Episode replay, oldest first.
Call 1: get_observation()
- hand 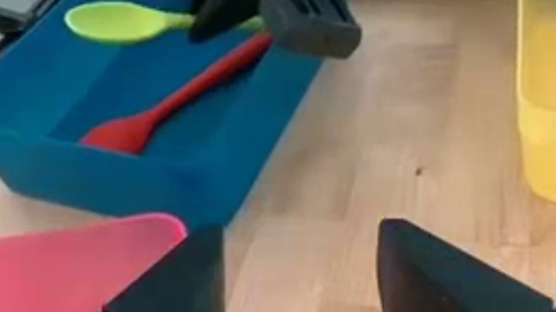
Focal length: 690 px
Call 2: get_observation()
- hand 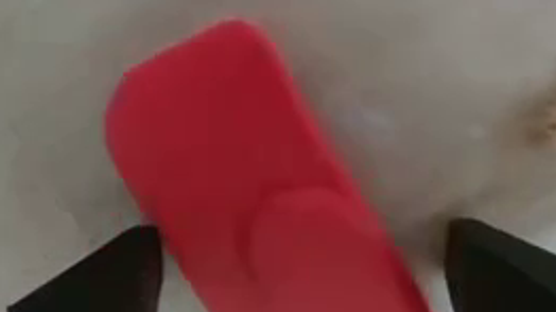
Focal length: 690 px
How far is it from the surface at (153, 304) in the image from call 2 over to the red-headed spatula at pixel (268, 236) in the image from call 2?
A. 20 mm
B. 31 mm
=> A
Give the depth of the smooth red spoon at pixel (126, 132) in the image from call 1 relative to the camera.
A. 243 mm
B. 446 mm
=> B
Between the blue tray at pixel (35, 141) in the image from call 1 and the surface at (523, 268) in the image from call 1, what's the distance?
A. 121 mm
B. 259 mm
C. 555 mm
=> B
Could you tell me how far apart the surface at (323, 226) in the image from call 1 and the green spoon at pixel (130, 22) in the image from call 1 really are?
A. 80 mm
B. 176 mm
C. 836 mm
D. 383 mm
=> B
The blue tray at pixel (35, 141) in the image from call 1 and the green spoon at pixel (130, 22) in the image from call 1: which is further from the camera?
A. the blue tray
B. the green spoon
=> B
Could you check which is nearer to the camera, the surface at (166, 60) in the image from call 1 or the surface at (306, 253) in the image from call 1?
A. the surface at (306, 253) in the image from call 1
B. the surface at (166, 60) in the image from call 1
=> A
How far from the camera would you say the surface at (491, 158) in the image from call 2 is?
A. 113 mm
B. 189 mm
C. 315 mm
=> A
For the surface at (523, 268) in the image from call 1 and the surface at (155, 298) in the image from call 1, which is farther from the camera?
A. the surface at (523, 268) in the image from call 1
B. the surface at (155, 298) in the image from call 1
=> A
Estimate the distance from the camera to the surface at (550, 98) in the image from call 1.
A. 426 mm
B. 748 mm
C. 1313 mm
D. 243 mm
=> A
